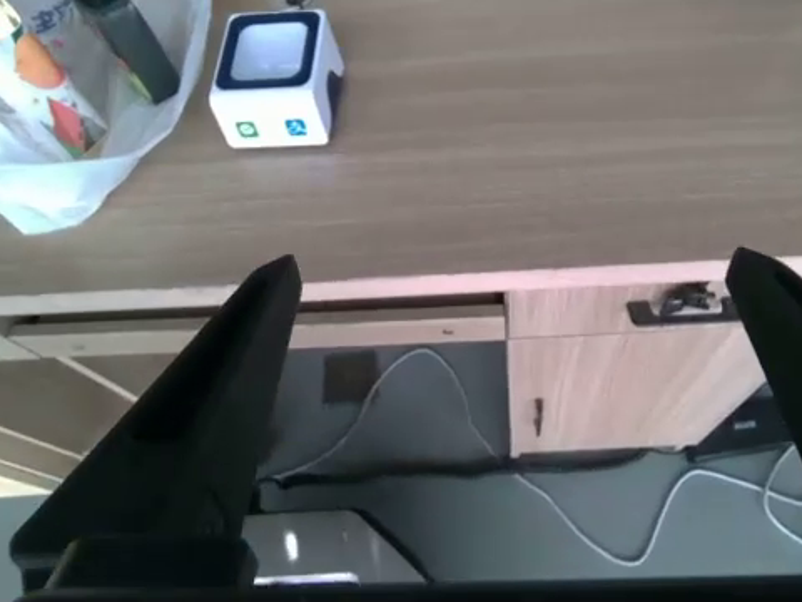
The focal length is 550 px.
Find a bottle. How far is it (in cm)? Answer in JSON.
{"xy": [161, 76], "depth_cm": 53.0}
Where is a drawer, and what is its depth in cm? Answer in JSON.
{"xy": [565, 311], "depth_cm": 51.6}
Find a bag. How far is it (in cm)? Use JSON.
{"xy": [42, 193], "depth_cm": 42.9}
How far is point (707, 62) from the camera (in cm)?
53.8
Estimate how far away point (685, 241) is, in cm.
43.0
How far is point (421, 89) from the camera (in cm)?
53.7
